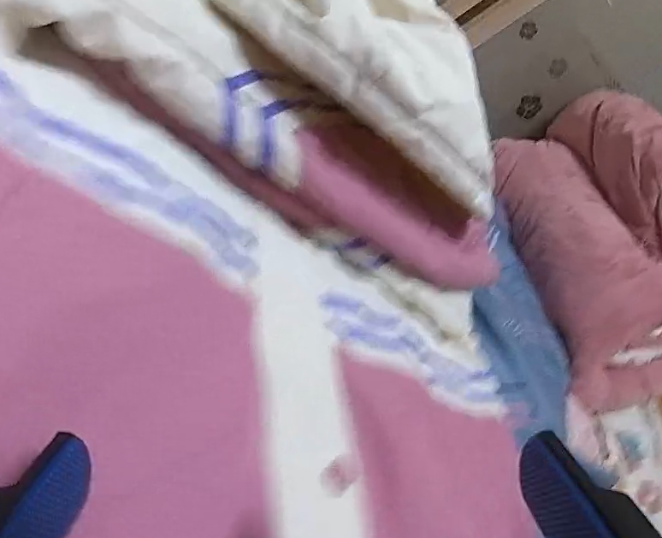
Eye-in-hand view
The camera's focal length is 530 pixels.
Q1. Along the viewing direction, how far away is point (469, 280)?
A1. About 15.7in

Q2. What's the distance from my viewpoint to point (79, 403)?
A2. About 5.1in

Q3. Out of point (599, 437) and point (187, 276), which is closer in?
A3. Point (187, 276)

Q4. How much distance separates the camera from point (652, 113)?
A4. About 36.3in

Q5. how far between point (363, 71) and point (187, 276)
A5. About 6.0in

